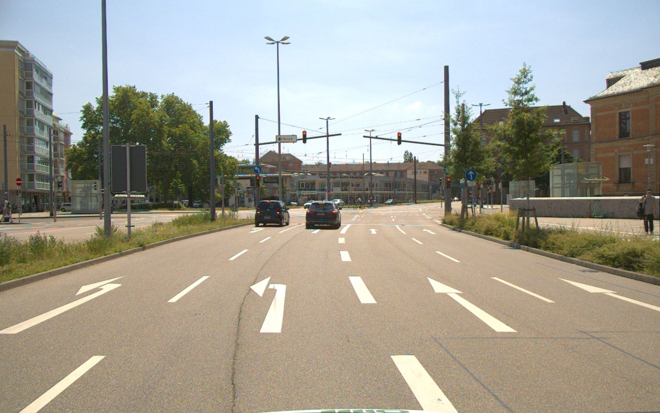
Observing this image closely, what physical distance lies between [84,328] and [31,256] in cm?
816

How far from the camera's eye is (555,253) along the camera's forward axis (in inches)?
628

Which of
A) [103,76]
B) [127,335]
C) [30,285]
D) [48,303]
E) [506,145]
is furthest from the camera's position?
[506,145]

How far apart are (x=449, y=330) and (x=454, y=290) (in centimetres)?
325

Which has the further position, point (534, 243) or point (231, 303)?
point (534, 243)

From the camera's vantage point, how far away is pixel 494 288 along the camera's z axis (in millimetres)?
10173

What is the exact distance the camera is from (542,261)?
48.8 feet

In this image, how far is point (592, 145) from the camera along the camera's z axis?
57.8 meters

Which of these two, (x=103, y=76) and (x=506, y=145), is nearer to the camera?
(x=103, y=76)

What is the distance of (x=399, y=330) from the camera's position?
6812 millimetres

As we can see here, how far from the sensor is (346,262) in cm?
1415

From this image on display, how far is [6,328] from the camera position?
6754 mm

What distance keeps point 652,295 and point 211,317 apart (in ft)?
24.1

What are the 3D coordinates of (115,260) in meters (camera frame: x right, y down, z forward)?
(-5.62, 1.39, 14.19)

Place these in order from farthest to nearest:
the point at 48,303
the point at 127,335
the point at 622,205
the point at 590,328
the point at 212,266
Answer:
the point at 622,205
the point at 212,266
the point at 48,303
the point at 590,328
the point at 127,335

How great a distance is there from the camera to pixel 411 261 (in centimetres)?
1452

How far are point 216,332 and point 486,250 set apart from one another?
12.7 metres

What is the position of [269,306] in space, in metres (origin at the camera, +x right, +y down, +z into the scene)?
(-0.99, 1.47, 8.30)

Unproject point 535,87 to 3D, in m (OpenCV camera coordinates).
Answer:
(7.51, -4.12, 20.86)

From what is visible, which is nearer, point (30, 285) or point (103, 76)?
point (30, 285)

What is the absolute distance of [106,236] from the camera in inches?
683

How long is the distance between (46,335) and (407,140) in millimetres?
35685

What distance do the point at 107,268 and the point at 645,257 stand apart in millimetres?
11958
